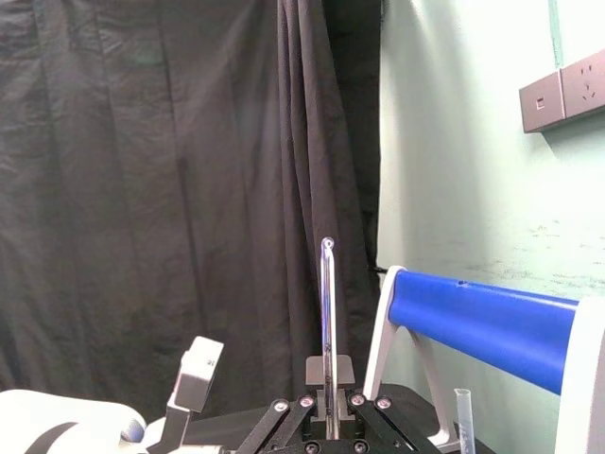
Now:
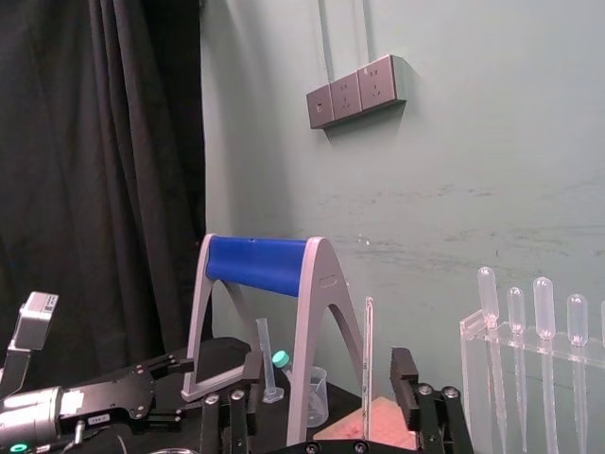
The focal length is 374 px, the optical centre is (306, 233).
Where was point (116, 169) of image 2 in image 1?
[292, 187]
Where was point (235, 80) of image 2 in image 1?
[418, 87]
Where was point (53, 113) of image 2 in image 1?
[241, 136]
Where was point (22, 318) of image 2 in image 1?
[182, 373]
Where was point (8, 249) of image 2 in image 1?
[199, 260]
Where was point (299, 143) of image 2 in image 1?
[502, 153]
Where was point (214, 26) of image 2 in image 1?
[395, 32]
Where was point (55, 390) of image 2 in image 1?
[217, 447]
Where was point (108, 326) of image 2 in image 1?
[275, 344]
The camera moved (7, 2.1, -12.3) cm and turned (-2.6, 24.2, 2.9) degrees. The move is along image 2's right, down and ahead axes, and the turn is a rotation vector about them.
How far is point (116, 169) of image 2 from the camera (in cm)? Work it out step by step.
Match in image 1: (292, 187)
Lens distortion: small
Corrected for the turn = (292, 187) rotated by (2.6, -24.2, -2.9) degrees = (117, 168)
Disparity in x = 117 − 116 = 1 px, too small to triangulate
Depth by eye ≈ 105.8 cm
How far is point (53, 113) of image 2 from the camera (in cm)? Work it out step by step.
Match in image 1: (241, 136)
Lens distortion: small
Corrected for the turn = (241, 136) rotated by (2.6, -24.2, -2.9) degrees = (44, 105)
Disparity in x = 44 − 53 = -9 px, too small to triangulate
Depth by eye ≈ 109.7 cm
